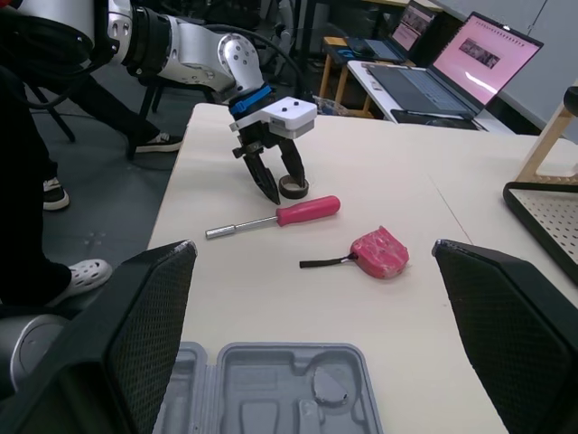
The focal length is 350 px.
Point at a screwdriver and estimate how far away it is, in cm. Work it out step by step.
Position in the image: (318, 208)
Edge pixels: (205, 236), (340, 203)
Apparent span = √((340 - 205)² + (236 - 203)²) = 139 px
Real span ≈ 16.8 cm
Distance from the camera = focal length × real span / apparent span = 350 × 16.8 / 139 = 42.3 cm
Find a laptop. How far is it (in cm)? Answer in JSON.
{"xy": [486, 53], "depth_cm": 118.4}
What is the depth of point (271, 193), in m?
0.45
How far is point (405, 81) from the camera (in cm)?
129.4
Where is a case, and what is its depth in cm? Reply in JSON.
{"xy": [264, 388], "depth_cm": 27.3}
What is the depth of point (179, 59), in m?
0.35
